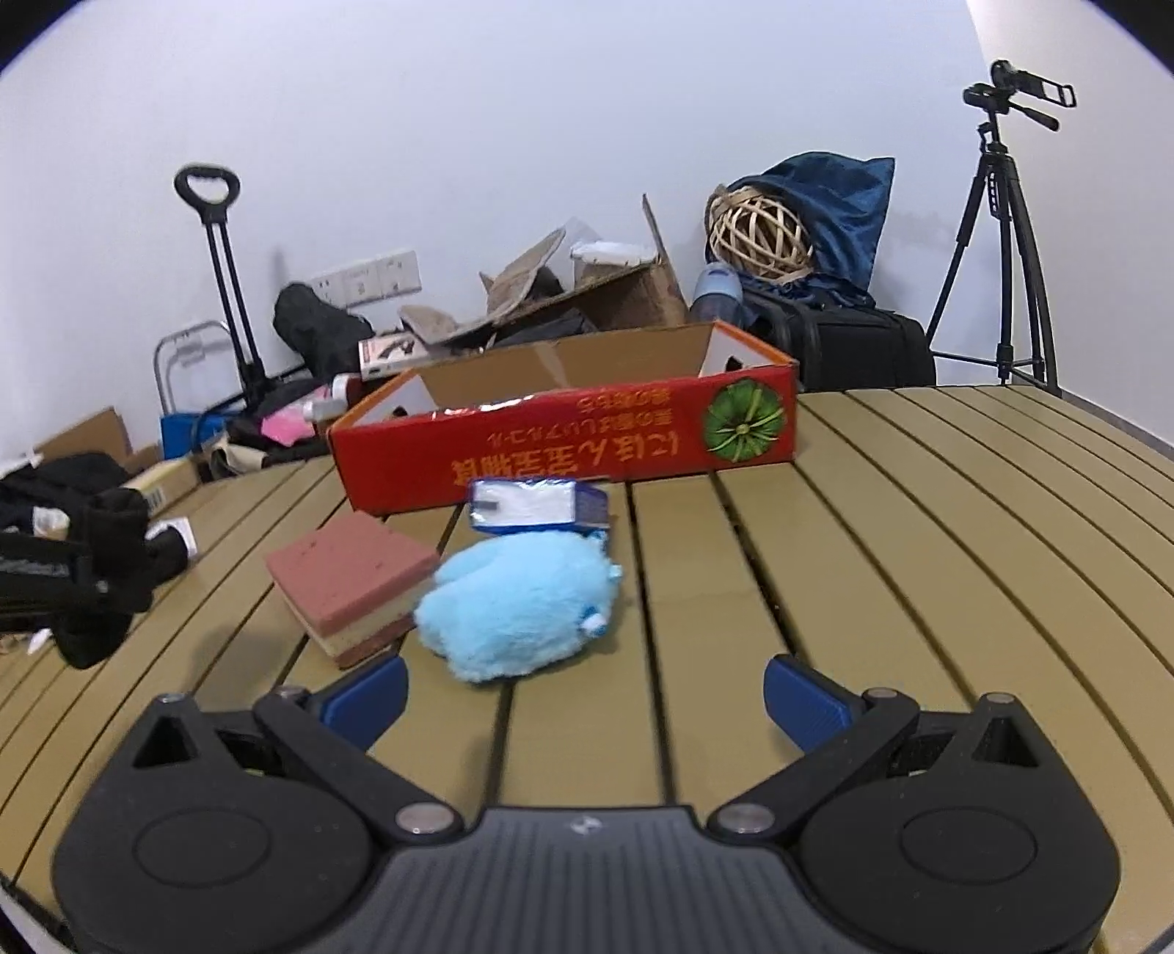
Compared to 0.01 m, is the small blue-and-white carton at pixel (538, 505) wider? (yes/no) Yes.
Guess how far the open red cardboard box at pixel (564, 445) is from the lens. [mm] 357 mm.
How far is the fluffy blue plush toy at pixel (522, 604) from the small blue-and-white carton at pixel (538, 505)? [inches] 2.3 in.
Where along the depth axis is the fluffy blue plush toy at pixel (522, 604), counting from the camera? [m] 0.208 m.
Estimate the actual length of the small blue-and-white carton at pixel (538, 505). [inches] 2.8 in.
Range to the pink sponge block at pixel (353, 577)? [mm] 245 mm.
